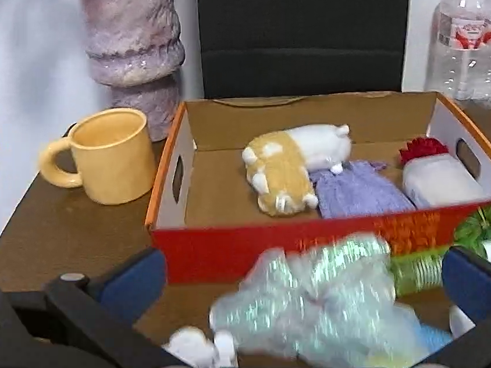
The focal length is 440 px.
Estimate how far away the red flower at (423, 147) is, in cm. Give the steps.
True size ≈ 5.3 cm
Endpoints: (399, 154), (442, 143)
Size in the image = √((442 - 399)² + (154 - 143)²) = 44 px
Depth = focal length × true size / size in the image = 440 × 5.3 / 44 = 53.0 cm
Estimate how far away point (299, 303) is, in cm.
27.9
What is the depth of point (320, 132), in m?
0.476
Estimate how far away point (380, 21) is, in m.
0.501
